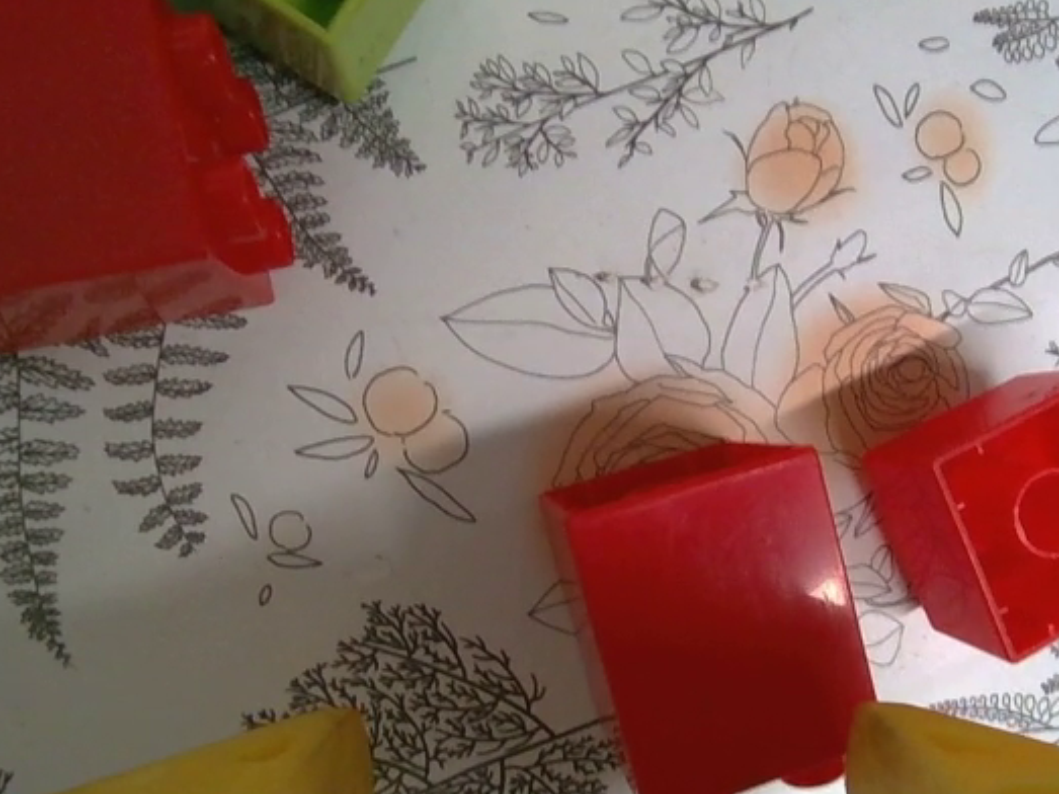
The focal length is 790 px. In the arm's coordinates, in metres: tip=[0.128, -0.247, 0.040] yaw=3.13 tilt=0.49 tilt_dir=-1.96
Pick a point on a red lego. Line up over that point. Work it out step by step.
Red lego: pixel (719, 622)
Going straight down, the gripper lands at: (609, 741)
Gap right in the picture ~ 0.013 m
Gap up in the picture ~ 0.014 m
Picture right, in the arm's axes = (cos(yaw), sin(yaw)) = (cos(3.13), sin(3.13)) = (-1.000, 0.012)
Picture up, in the arm's axes = (-sin(yaw), cos(yaw)) = (-0.012, -1.000)
Move = gap right * picture right + gap up * picture up = 0.013 * (-1.000, 0.012) + 0.014 * (-0.012, -1.000) = (-0.013, -0.014) m
New position = tip + move = (0.128, -0.247) + (-0.013, -0.014) = (0.115, -0.261) m
Distance to move = sqrt((-0.013)**2 + (-0.014)**2) = 0.019 m
Lined up before moving (within 0.02 m)? 0.019 < 0.02, so yes
